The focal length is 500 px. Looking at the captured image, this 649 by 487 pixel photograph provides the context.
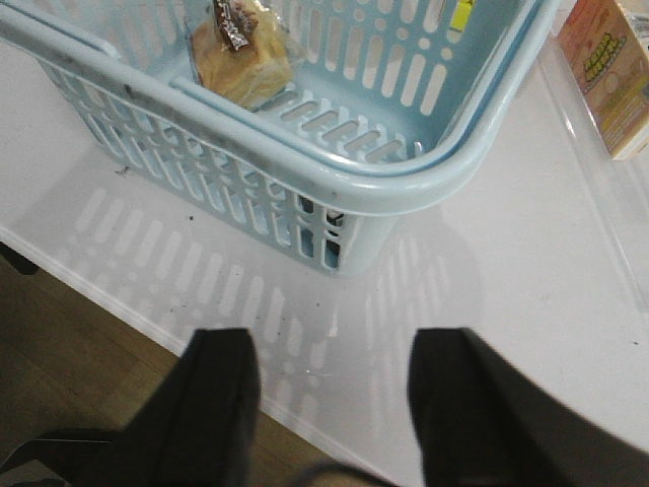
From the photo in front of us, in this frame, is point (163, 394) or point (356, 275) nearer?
point (163, 394)

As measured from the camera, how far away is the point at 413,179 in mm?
213

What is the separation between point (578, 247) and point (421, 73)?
0.195m

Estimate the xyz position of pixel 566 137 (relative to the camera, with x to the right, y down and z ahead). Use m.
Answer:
(0.229, -0.088, 0.471)

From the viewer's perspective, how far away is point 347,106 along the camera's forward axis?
1.521ft

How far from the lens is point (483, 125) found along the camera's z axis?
22.9 centimetres

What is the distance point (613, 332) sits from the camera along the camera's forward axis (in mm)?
383

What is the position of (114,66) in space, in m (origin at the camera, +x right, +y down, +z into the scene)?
(-0.096, -0.076, 0.233)

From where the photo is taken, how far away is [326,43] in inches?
17.04

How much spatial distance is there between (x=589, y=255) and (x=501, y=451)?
386 millimetres

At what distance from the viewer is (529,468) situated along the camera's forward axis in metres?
0.073

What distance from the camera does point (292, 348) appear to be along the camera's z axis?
36.4 centimetres

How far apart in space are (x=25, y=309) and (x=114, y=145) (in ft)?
3.124

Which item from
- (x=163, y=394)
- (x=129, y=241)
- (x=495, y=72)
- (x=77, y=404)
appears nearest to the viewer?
(x=163, y=394)

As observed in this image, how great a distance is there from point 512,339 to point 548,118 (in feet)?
0.750

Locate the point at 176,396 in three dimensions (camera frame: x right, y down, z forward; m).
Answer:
(-0.026, 0.029, 0.090)

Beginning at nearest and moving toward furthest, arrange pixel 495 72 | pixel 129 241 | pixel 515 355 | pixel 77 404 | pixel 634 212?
pixel 495 72 < pixel 515 355 < pixel 129 241 < pixel 634 212 < pixel 77 404

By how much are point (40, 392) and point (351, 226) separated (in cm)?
105.4

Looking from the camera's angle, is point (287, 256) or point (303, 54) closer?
point (287, 256)

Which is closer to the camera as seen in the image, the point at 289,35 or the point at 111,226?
the point at 111,226

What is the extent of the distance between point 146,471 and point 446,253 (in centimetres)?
35.7

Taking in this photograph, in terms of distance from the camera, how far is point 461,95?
1.249 ft

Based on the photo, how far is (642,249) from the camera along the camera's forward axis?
1.375 ft
